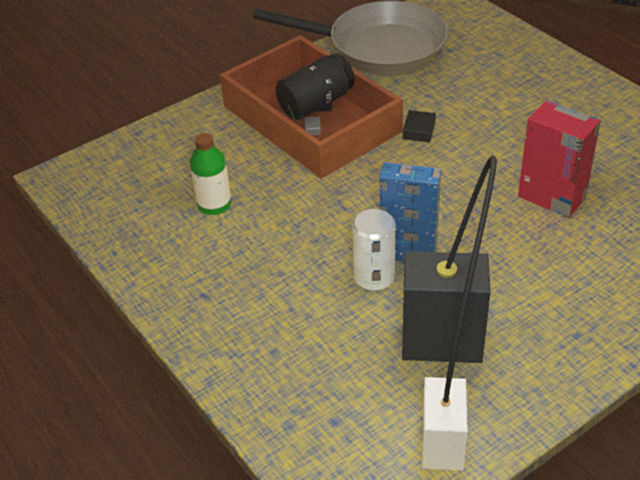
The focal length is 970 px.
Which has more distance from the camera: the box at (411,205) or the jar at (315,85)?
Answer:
the jar
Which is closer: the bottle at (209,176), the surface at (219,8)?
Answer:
the bottle at (209,176)
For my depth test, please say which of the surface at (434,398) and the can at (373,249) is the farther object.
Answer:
the can at (373,249)
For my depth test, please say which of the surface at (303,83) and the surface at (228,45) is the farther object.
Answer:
the surface at (228,45)
